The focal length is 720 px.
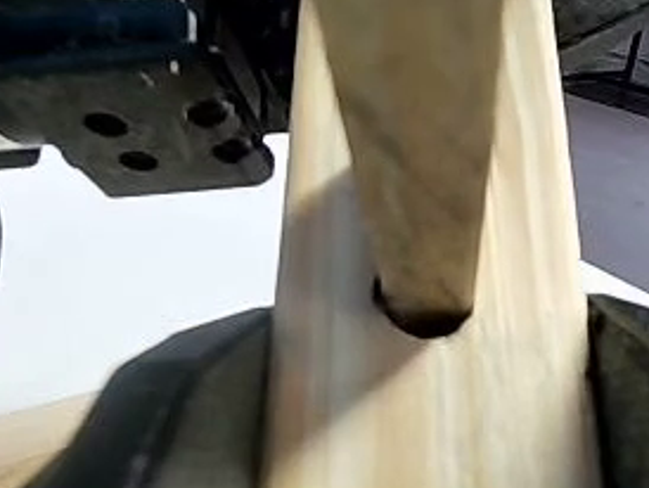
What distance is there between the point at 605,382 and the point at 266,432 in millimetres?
41

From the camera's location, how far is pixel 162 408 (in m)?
0.07

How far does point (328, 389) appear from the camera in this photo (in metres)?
0.09

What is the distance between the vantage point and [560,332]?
87 millimetres

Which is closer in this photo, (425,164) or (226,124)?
(425,164)

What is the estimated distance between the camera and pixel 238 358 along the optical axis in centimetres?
8.4

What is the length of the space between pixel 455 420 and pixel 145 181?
102 millimetres

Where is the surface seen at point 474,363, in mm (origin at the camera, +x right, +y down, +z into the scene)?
(18, 15, 86)

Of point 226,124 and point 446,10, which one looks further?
point 226,124

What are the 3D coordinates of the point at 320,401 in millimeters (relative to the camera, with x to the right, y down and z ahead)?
(0, 19, 87)

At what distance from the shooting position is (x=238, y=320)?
0.299 feet

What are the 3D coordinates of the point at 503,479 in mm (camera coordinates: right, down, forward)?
(20, 27, 80)

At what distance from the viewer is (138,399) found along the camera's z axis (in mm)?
74

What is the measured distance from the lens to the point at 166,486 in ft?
0.22

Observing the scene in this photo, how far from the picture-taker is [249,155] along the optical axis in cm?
15.4

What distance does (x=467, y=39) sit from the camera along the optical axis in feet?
0.16

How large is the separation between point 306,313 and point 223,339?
1.2 cm

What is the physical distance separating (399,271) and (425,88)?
0.03 metres

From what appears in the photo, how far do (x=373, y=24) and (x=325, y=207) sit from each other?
0.05 metres

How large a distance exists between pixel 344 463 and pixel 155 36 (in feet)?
0.27
